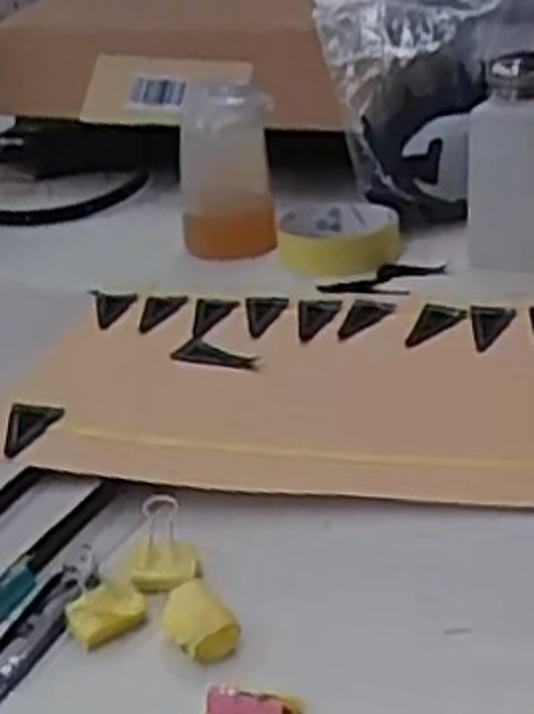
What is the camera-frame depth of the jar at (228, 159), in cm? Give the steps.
Edges: (223, 82), (229, 259)
True size across the line of sight ≈ 11.6 cm
Size in the image = sqrt((229 - 223)^2 + (259 - 82)^2) = 177 px
Focal length ≈ 1200 px
Distance from the camera = focal length * true size / size in the image = 1200 * 11.6 / 177 = 78.6 cm
